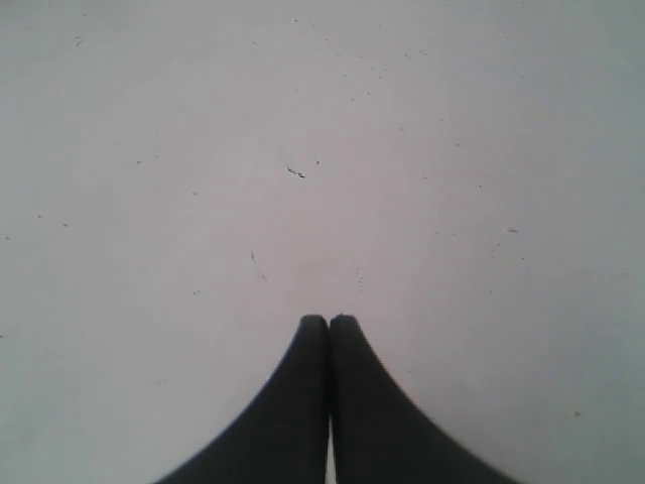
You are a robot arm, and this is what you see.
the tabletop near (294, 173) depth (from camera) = 32.2 centimeters
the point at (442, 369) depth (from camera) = 23.1 centimeters
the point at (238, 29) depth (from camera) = 45.0 centimeters
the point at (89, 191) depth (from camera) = 31.8 centimeters
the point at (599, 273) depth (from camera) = 26.2 centimeters
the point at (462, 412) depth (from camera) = 21.8 centimeters
